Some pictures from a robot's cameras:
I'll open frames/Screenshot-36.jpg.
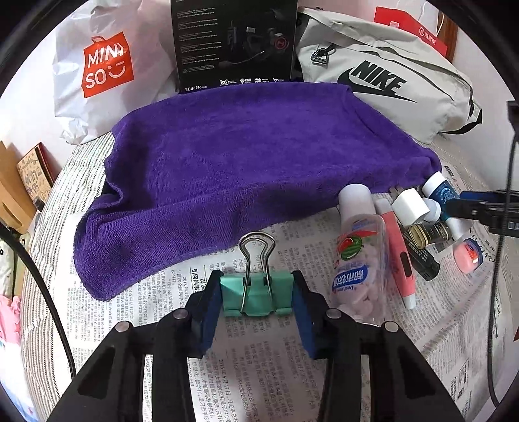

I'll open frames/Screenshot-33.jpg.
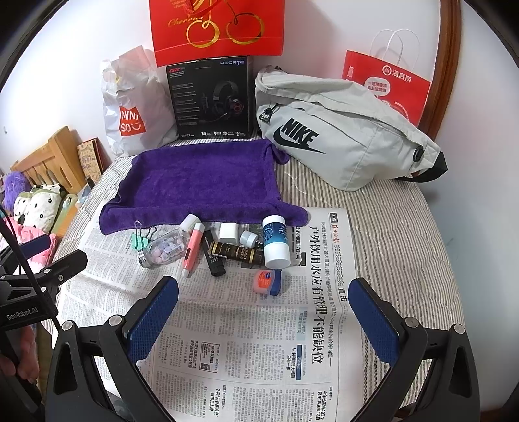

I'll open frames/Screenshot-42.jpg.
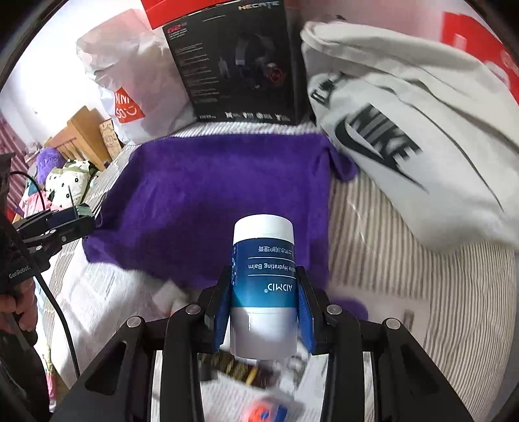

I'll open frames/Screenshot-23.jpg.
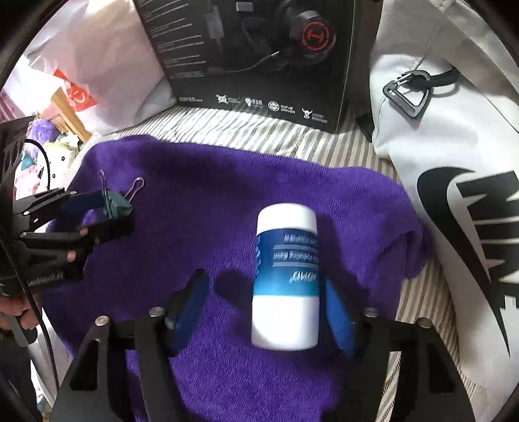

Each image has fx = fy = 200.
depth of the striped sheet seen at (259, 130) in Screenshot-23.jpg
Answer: approx. 18.7 cm
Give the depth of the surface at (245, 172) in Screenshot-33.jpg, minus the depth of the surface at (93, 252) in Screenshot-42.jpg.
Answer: 18.7 cm
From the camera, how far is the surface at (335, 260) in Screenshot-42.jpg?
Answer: approx. 19.6 cm
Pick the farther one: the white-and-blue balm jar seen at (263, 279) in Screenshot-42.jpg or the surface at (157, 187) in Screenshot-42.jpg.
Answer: the surface at (157, 187) in Screenshot-42.jpg
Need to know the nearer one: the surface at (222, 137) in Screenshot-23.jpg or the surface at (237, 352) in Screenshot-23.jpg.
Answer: the surface at (237, 352) in Screenshot-23.jpg
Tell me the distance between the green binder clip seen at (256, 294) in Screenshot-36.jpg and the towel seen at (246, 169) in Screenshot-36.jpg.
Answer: approx. 11.3 cm
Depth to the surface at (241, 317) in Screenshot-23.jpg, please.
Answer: approx. 11.6 cm
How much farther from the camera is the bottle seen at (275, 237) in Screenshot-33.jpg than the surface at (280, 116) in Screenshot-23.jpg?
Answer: 9.4 cm
